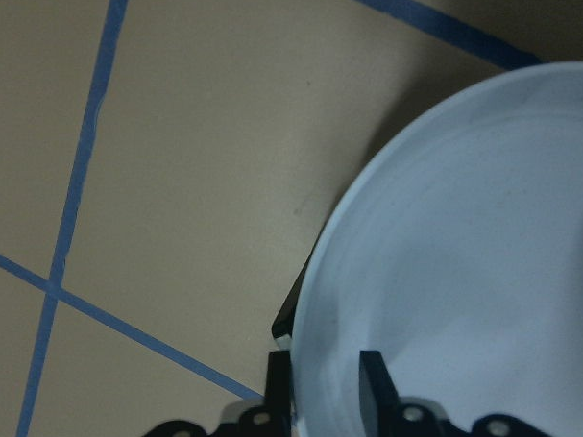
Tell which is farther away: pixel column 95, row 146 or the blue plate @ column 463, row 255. Pixel column 95, row 146
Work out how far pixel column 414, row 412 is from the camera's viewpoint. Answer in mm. 118 millimeters
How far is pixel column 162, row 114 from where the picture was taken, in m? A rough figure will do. 0.24 meters
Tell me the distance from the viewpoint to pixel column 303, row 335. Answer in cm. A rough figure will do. 17 centimeters
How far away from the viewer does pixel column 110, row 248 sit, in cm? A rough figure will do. 27 centimeters
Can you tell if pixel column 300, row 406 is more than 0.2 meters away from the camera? No
